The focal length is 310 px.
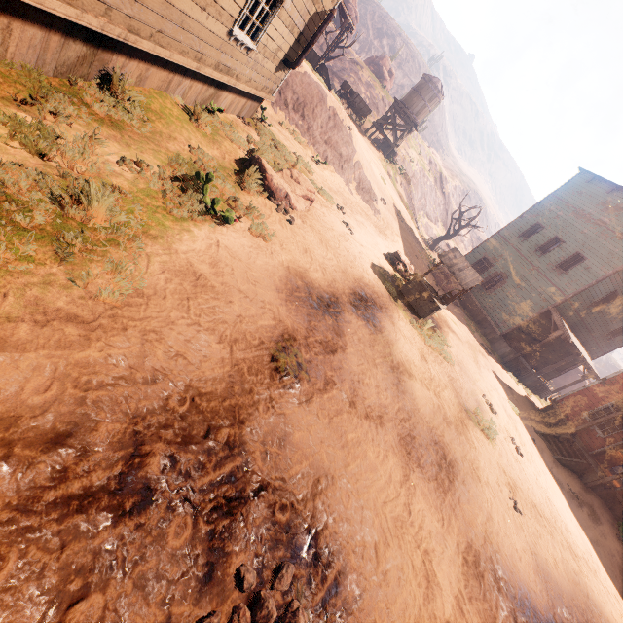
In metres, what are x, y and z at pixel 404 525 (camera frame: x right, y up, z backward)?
(1.19, -2.74, -4.00)

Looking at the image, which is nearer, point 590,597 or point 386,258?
point 590,597

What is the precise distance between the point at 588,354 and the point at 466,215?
4829cm

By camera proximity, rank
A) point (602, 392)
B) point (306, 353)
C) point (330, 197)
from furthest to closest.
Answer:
1. point (602, 392)
2. point (330, 197)
3. point (306, 353)

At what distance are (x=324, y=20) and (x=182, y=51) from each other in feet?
17.5

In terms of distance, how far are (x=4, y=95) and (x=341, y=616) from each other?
20.9 ft

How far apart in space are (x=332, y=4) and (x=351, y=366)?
35.2ft

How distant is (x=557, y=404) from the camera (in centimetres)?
1719

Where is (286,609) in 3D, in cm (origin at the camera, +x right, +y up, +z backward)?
(-19, -233, -243)

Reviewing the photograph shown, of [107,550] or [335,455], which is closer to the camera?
[107,550]

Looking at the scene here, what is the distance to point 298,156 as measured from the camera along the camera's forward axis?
1302cm

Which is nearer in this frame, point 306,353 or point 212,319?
point 212,319

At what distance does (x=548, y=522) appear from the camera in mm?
7812

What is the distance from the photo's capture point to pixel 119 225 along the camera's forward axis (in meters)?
3.49

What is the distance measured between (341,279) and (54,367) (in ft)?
20.4

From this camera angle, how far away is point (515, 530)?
6.12 meters

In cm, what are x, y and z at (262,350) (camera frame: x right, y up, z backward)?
(-64, -52, -407)

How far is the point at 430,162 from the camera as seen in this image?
47.2 m

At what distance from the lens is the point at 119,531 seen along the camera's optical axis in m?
2.01

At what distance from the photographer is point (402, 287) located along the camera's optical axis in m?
11.5

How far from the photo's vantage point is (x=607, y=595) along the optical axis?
7.72 meters

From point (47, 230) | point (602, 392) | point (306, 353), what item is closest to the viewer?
point (47, 230)

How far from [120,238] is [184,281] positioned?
0.80 m
